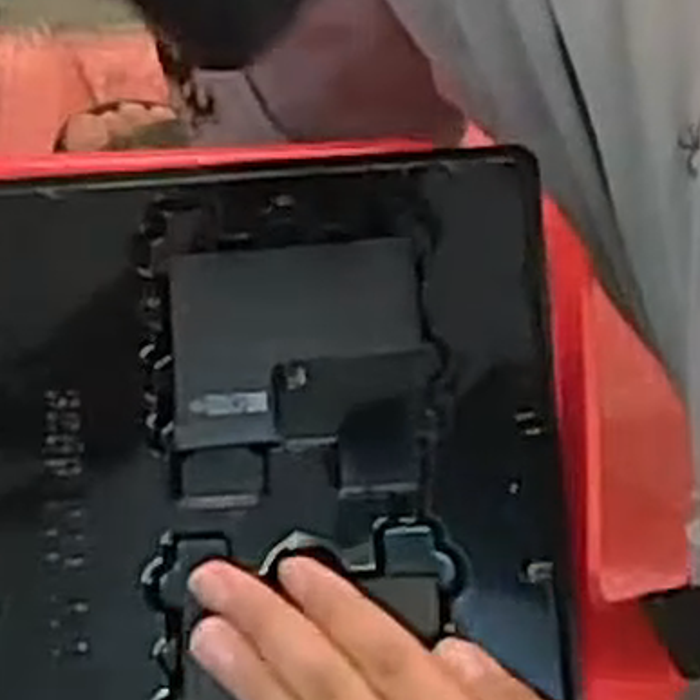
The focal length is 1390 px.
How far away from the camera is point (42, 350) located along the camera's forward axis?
1.400 ft

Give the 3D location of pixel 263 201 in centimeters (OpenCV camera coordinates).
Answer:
(-2.7, -4.7, 43.3)

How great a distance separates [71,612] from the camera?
0.417 m

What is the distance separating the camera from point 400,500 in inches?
16.68

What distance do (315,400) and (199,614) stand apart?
72 mm

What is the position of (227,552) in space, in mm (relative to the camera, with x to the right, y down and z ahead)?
(-37, 60, 418)

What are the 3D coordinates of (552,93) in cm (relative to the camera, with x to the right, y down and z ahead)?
(7.0, -8.9, 47.8)

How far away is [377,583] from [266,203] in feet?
0.398

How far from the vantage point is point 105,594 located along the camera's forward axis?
41.7cm

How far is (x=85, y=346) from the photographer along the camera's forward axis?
0.426 meters

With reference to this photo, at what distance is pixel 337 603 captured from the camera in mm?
405

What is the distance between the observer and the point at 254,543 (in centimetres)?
42.0

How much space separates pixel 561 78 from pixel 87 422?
0.200 metres

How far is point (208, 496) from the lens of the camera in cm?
42.1

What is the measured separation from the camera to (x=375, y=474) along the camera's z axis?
42.5 centimetres
